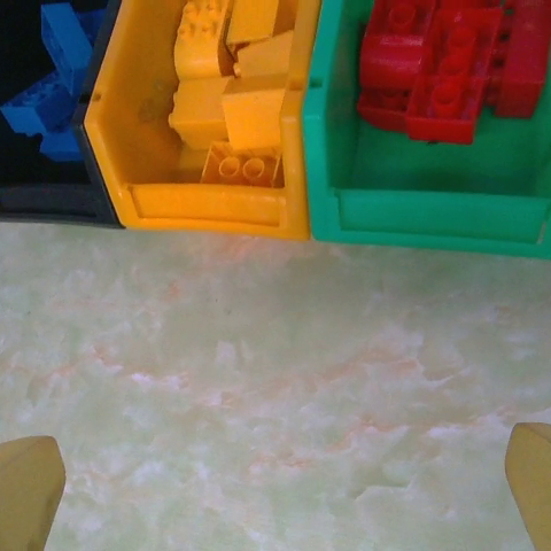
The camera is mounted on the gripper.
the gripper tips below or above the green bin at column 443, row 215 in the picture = below
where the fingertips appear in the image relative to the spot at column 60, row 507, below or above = above
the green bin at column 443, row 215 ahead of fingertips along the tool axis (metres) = 0.129
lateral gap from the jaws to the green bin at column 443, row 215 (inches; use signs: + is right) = +3.0
